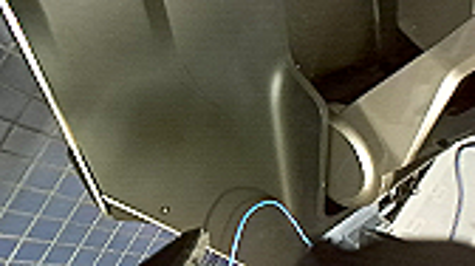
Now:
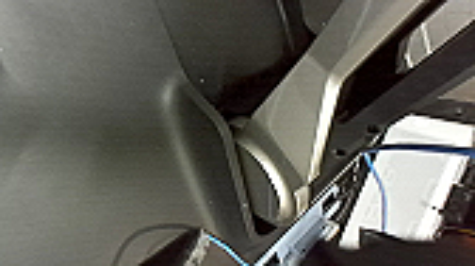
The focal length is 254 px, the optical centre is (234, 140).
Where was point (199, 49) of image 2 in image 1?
[300, 38]
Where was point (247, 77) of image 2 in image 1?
[335, 69]
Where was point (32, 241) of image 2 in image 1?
[163, 178]
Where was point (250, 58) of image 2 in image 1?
[341, 51]
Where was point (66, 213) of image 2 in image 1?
[188, 161]
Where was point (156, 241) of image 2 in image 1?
[243, 201]
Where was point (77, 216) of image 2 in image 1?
[195, 165]
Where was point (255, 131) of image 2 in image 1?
[353, 116]
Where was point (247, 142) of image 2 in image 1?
[342, 125]
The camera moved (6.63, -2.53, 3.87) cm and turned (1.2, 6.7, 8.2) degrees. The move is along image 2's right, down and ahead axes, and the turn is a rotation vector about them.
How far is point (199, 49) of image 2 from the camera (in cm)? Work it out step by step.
In image 1: (300, 38)
Lens distortion: small
Without the rotation = (300, 38) rotated by (-1.2, -6.7, -8.2) degrees = (255, 40)
Disparity in x = 255 - 199 = 56 px
Pixels from centre = 255 - 234 = 21 px
Depth = (focal length × move right - pixels from centre × move ahead) / disparity = (254 × 6.63 - 21 × 3.87) / 56 = (1684.02 - 81.27) / 56 = 1602.75 / 56 = 28.6 cm
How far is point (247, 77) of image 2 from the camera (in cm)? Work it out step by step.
In image 1: (335, 69)
Lens distortion: small
Without the rotation = (335, 69) rotated by (-1.2, -6.7, -8.2) degrees = (291, 66)
Disparity in x = 291 - 247 = 44 px
Pixels from centre = 291 - 234 = 57 px
Depth = (focal length × move right - pixels from centre × move ahead) / disparity = (254 × 6.63 - 57 × 3.87) / 44 = (1684.02 - 220.59) / 44 = 1463.43 / 44 = 33.3 cm
